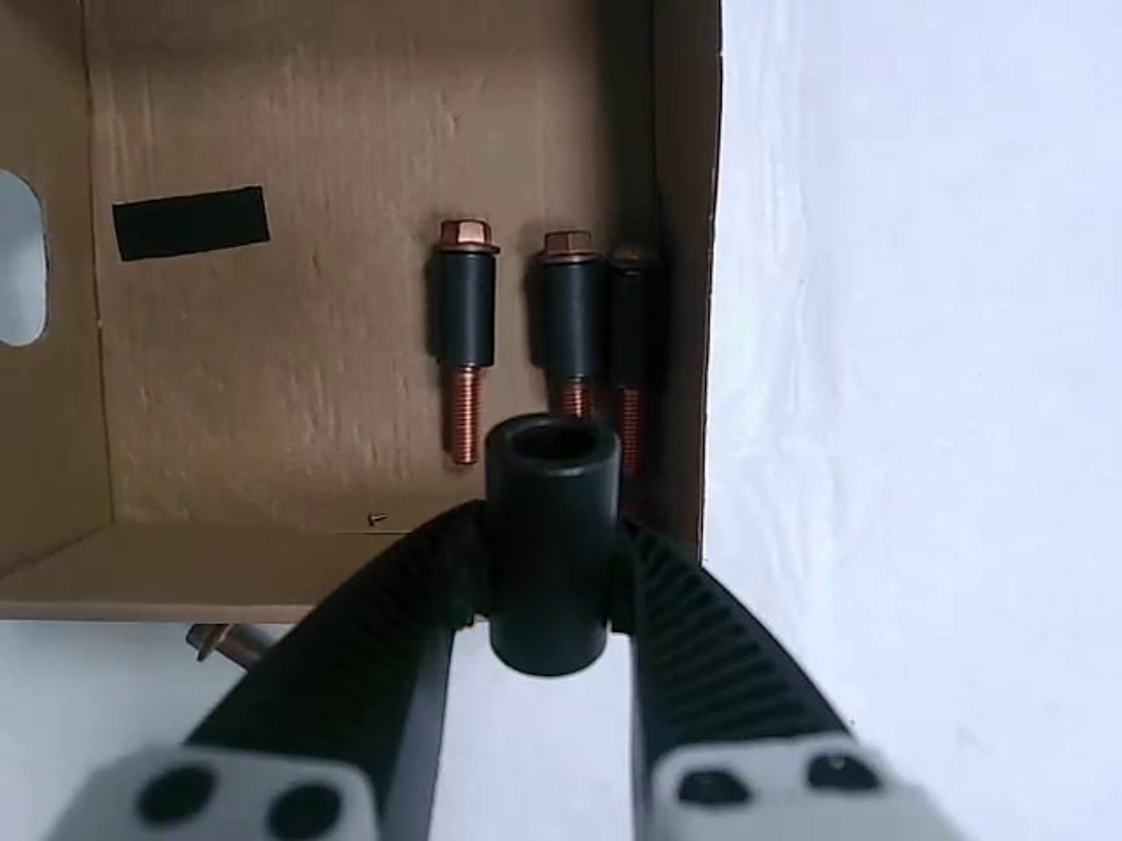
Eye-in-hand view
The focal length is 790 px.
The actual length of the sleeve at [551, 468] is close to 0.045 meters.
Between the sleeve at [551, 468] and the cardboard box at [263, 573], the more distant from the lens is the cardboard box.
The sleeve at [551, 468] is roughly 0.021 meters across.
